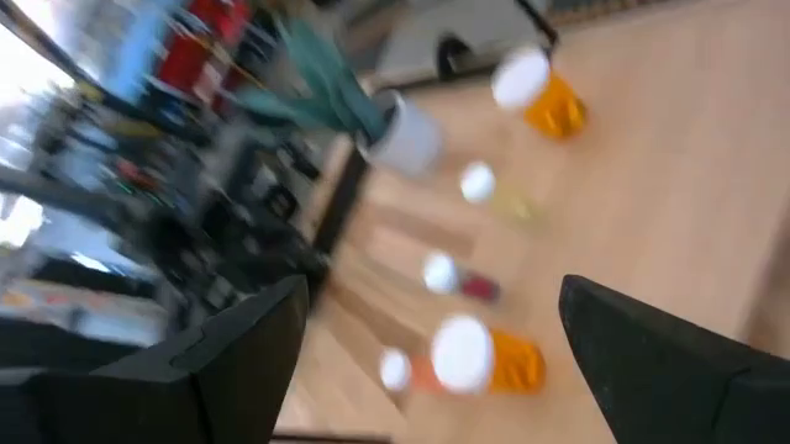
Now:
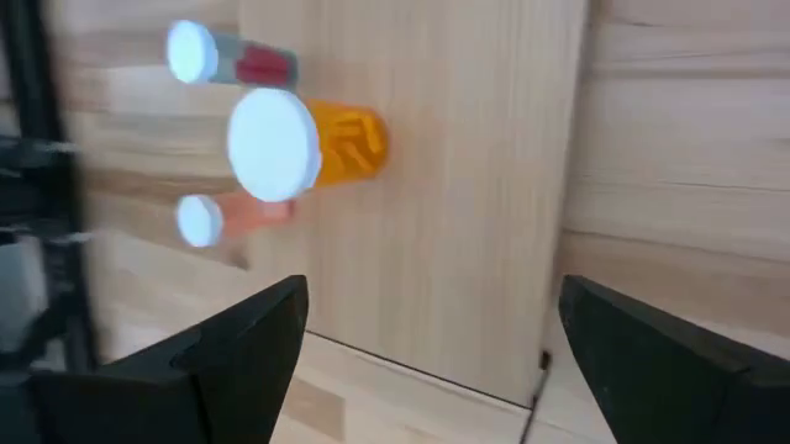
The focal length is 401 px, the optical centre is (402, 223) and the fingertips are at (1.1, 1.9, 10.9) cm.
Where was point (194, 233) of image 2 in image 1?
[388, 376]
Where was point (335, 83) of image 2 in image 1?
[523, 315]
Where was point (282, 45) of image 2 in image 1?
[495, 274]
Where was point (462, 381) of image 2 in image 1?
out of view
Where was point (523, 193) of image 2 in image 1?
out of view
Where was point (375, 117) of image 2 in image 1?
[539, 356]
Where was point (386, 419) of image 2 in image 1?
out of view
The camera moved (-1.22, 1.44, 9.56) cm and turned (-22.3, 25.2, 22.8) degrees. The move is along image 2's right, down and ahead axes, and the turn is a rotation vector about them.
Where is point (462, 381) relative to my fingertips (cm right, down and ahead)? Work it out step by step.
In image 1: out of view, so can't triangulate
Depth by eye ≈ 22.1 cm
Right of the camera = (x - centre x) · depth / focal length = (462 - 402) · 22.1 / 401 = 3.3 cm
Down from the camera = (y - centre y) · depth / focal length = (381 - 223) · 22.1 / 401 = 8.7 cm
From the fingertips = (right, down, depth) - fingertips = (3.3, 8.7, 22.1) - (1.1, 1.9, 10.9) = (2.2, 6.8, 11.2) cm
If I closed now, would that point be between the fingertips? no
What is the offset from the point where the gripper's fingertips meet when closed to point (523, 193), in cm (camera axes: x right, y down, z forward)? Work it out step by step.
In image 1: out of view, so can't triangulate
Depth by eye ≈ 18.6 cm
Right of the camera = (x - centre x) · depth / focal length = (523 - 402) · 18.6 / 401 = 5.6 cm
Down from the camera = (y - centre y) · depth / focal length = (193 - 223) · 18.6 / 401 = -1.4 cm
From the fingertips = (right, down, depth) - fingertips = (5.6, -1.4, 18.6) - (1.1, 1.9, 10.9) = (4.5, -3.3, 7.7) cm
If I closed now, would that point be between the fingertips? no
